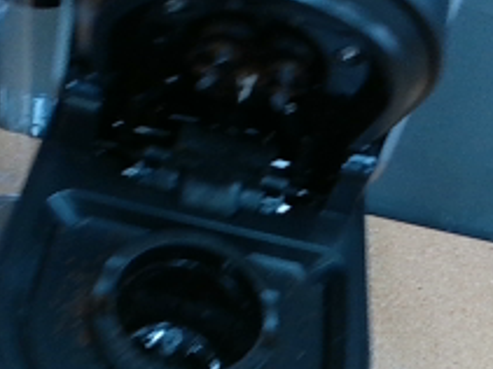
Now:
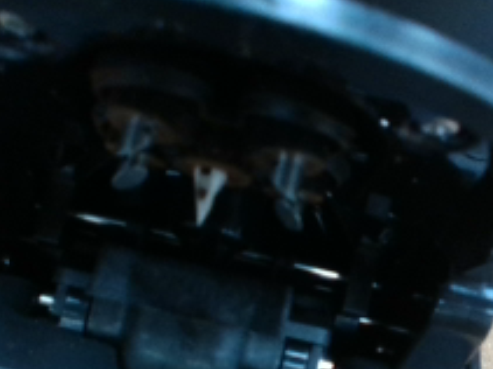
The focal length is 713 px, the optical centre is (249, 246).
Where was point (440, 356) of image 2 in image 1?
[345, 197]
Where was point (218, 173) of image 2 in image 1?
[254, 75]
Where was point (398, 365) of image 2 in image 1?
[323, 206]
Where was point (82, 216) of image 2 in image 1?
[140, 128]
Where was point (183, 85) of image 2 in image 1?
[243, 33]
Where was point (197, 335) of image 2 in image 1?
[218, 183]
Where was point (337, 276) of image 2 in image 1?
[287, 164]
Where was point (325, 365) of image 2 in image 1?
[284, 208]
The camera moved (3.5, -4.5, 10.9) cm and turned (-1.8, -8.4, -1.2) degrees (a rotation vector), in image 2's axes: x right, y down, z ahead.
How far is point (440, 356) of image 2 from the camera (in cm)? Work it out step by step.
In image 1: (345, 197)
Lens distortion: small
Without the rotation = (345, 197) rotated by (1.8, 8.4, 1.2) degrees = (456, 176)
Parallax in y = 176 - 356 = -180 px
Pixels from centre = 176 - 246 = -70 px
Depth = (focal length × move down - pixels from centre × move ahead) / parallax = (713 × (-4.5) - (-70) × 10.9) / (-180) = (-3208.5 - (-763)) / (-180) = -2445.5 / (-180) = 13.6 cm
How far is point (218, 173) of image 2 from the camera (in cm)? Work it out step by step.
In image 1: (254, 75)
Lens distortion: small
Without the rotation = (254, 75) rotated by (1.8, 8.4, 1.2) degrees = (364, 50)
Parallax in x = 364 - 218 = 146 px
Pixels from centre = 364 - 249 = 115 px
Depth = (focal length × move right - pixels from centre × move ahead) / parallax = (713 × 3.5 - 115 × 10.9) / 146 = (2495.5 - 1253.5) / 146 = 1242 / 146 = 8.5 cm
